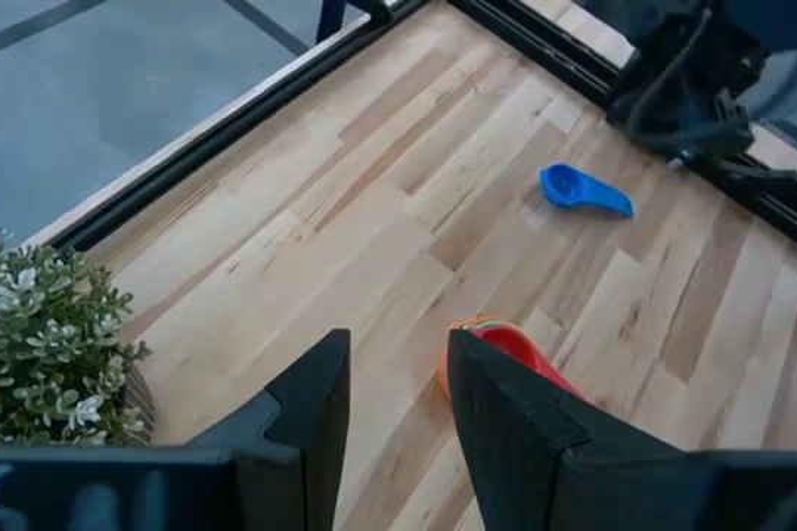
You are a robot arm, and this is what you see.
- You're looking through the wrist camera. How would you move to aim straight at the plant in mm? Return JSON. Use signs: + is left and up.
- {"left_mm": 166, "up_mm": -55}
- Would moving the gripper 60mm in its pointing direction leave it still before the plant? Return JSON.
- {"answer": true}
